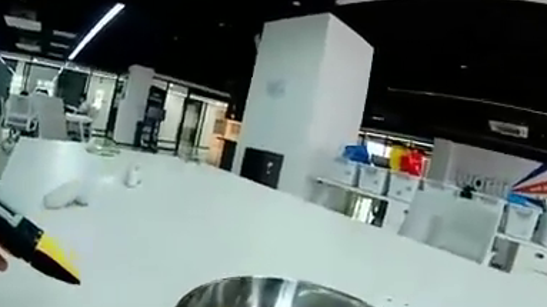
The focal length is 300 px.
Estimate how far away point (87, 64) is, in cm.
563.2
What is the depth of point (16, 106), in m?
3.772
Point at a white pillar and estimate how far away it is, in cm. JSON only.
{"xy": [310, 76], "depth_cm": 291.7}
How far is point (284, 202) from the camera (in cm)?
122.8
